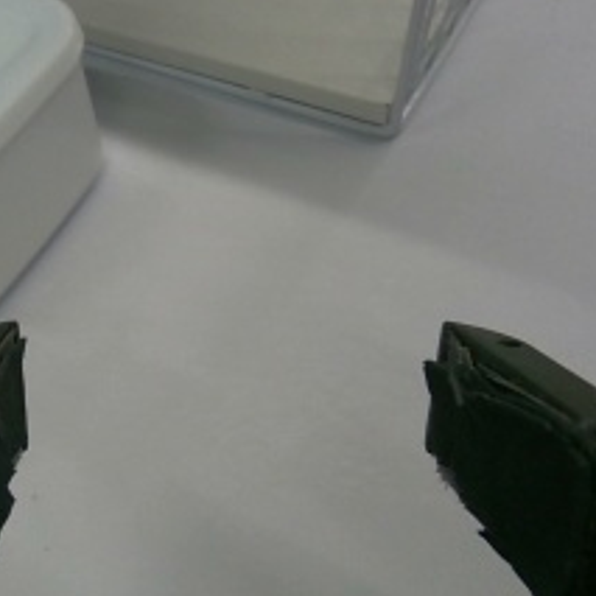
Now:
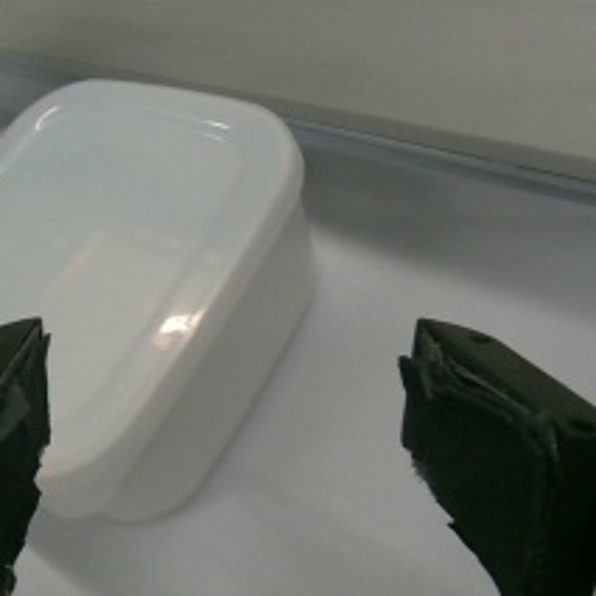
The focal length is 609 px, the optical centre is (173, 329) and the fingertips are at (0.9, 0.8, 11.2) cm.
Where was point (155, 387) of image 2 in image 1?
out of view
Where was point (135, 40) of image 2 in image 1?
out of view
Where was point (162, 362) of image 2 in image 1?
out of view
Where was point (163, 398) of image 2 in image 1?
out of view
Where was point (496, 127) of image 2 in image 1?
[251, 61]
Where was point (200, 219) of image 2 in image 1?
out of view
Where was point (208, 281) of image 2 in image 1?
out of view
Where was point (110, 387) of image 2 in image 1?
out of view
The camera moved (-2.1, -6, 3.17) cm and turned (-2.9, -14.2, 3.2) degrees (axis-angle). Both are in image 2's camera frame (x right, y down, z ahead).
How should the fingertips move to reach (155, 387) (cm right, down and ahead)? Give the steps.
Same point in image 1: out of view, so can't triangulate
Depth by eye ≈ 14.2 cm
Right of the camera = (x - centre x) × depth / focal length = (155 - 173) × 14.2 / 609 = -0.4 cm
Down from the camera = (y - centre y) × depth / focal length = (387 - 329) × 14.2 / 609 = 1.4 cm
Offset = (right, down, depth) - fingertips = (-0.4, 1.4, 14.2) - (0.9, 0.8, 11.2) = (-1.3, 0.6, 3.0) cm
Is that point where the fingertips would close? no
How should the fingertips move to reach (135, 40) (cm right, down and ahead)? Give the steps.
Same point in image 1: out of view, so can't triangulate
Depth by eye ≈ 30.7 cm
Right of the camera = (x - centre x) × depth / focal length = (135 - 173) × 30.7 / 609 = -1.9 cm
Down from the camera = (y - centre y) × depth / focal length = (40 - 329) × 30.7 / 609 = -14.6 cm
Offset = (right, down, depth) - fingertips = (-1.9, -14.6, 30.7) - (0.9, 0.8, 11.2) = (-2.8, -15.4, 19.5) cm
Is that point where the fingertips would close? no
